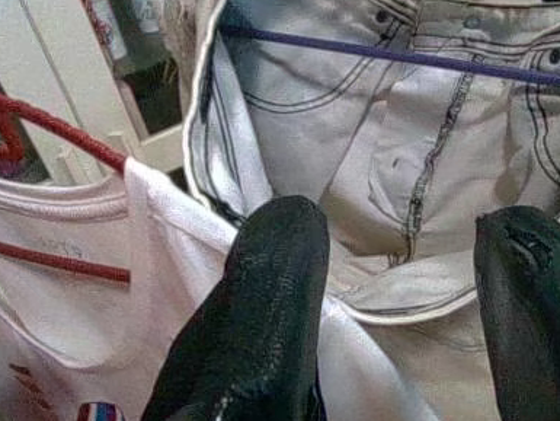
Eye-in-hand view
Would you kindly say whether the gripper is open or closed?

The gripper is open.

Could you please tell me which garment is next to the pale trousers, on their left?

A white shirt

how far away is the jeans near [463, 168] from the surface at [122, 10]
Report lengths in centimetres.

65.5 cm

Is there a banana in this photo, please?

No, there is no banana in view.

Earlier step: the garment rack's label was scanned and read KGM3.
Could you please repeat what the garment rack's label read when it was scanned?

KGM3

